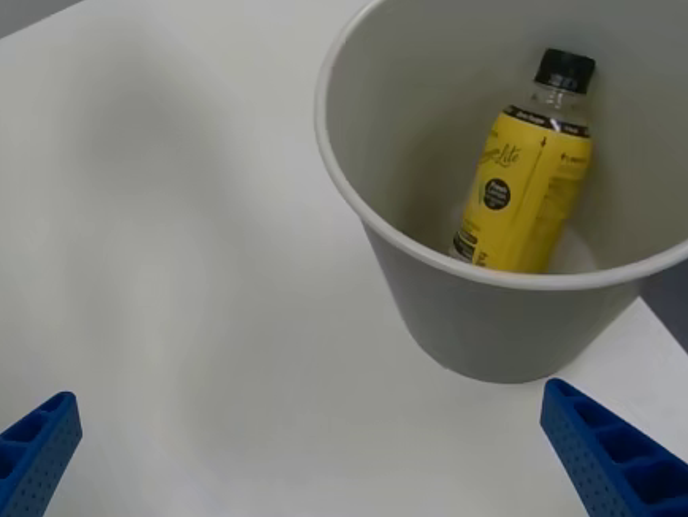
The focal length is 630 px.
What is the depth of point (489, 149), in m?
0.39
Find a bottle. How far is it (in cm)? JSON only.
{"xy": [535, 164], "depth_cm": 36.4}
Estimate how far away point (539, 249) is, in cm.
38.4
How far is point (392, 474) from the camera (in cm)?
43.4
